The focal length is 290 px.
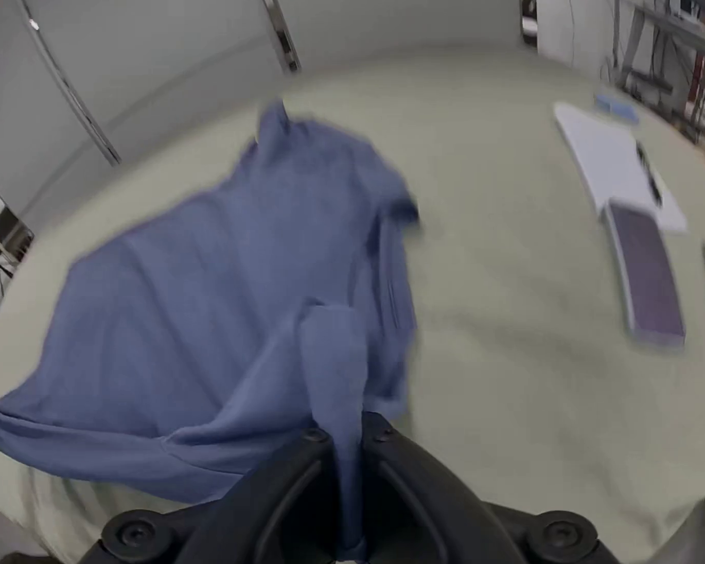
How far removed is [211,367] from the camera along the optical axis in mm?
211

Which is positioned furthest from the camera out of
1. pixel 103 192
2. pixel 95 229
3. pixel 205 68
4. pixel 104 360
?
pixel 205 68

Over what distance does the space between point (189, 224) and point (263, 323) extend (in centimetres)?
21.8

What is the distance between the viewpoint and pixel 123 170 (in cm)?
69.9

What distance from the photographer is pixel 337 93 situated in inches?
20.27

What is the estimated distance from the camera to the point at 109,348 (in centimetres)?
25.0

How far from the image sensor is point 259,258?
0.850 feet

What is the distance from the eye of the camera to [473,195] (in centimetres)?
27.0

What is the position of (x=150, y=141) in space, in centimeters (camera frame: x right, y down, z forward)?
(-99.3, -71.2, 112.2)

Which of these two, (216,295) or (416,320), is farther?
(216,295)

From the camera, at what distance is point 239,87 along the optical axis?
1076 mm

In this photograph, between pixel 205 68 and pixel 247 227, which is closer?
pixel 247 227

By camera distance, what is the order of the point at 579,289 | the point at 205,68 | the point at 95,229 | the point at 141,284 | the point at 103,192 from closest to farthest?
the point at 579,289, the point at 141,284, the point at 95,229, the point at 103,192, the point at 205,68

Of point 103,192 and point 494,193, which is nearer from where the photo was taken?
point 494,193

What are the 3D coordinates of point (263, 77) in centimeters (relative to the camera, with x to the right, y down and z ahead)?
(-39.0, -91.9, 107.0)

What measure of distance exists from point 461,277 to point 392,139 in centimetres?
23.1

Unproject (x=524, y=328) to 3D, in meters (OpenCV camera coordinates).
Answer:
(0.125, 0.033, 0.189)

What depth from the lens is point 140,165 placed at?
0.634 meters

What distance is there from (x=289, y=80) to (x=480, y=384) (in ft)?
2.934

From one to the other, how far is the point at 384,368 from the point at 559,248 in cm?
18.5

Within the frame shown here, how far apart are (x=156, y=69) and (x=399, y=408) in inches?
60.49

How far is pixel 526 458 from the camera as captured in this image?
0.142m

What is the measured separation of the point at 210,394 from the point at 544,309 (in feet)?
0.877
